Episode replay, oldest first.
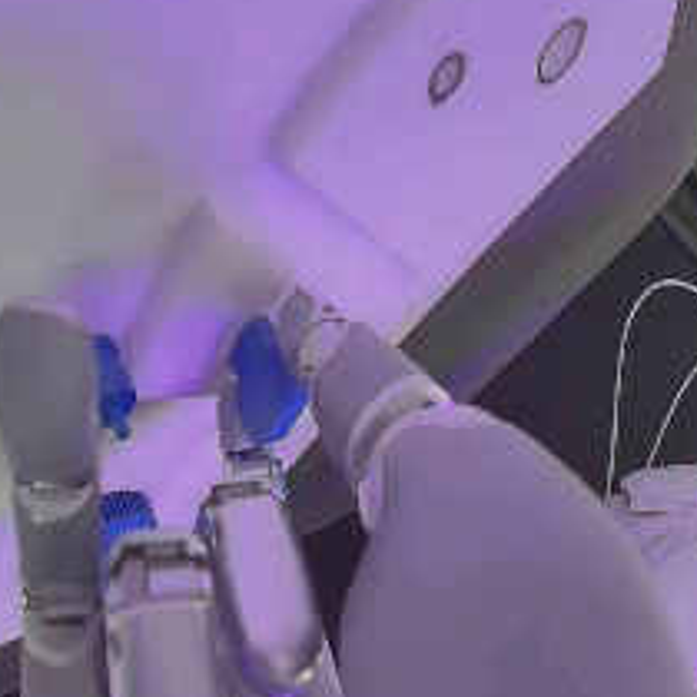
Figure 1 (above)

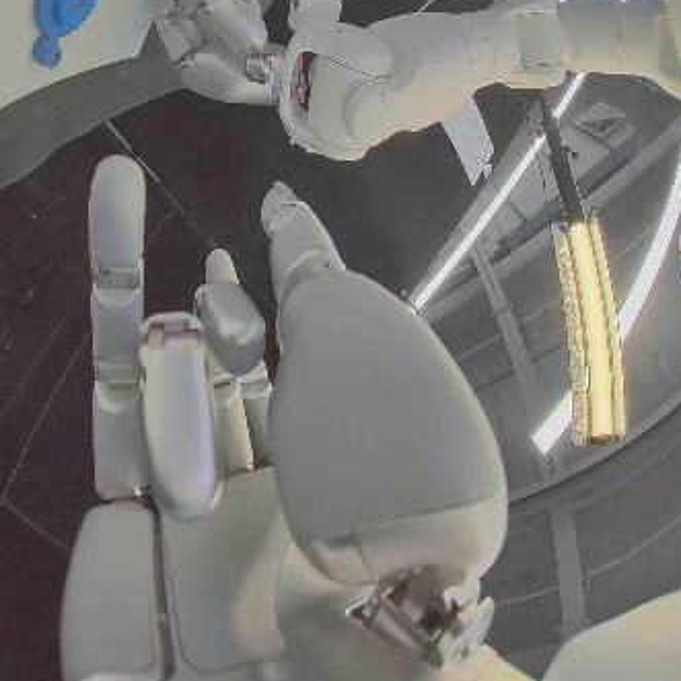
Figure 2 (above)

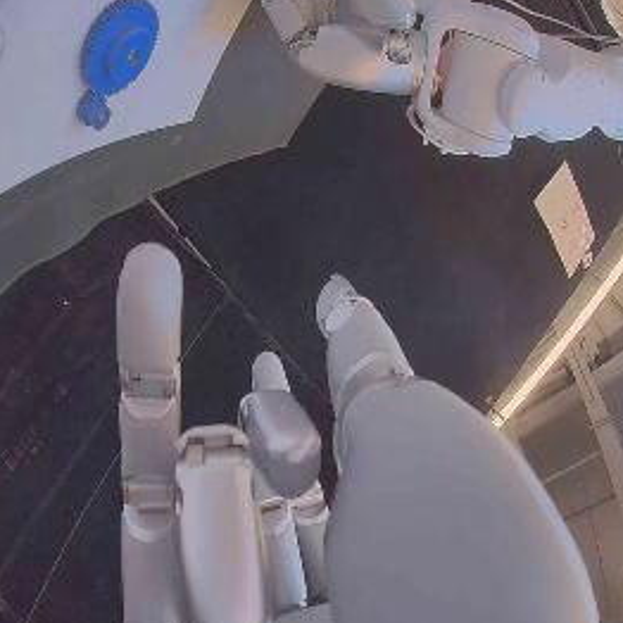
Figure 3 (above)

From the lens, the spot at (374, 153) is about 99 centimetres away.
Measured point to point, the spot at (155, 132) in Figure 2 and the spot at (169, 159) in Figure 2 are 10 centimetres apart.
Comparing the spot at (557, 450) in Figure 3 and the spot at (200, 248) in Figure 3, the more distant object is the spot at (557, 450) in Figure 3.
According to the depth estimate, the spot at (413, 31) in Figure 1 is 9 centimetres from the camera.
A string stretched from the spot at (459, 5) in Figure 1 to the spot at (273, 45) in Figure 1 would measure 4 centimetres.
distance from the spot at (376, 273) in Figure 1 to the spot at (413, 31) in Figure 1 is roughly 9 centimetres
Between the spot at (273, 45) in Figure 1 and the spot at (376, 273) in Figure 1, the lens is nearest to the spot at (273, 45) in Figure 1.
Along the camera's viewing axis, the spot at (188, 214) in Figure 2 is 91 centimetres out.
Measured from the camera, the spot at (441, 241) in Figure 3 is 106 centimetres away.
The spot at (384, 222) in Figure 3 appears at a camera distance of 105 centimetres.
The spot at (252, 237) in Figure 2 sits 101 centimetres from the camera.
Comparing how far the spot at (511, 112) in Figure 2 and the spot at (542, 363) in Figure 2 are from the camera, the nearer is the spot at (511, 112) in Figure 2.
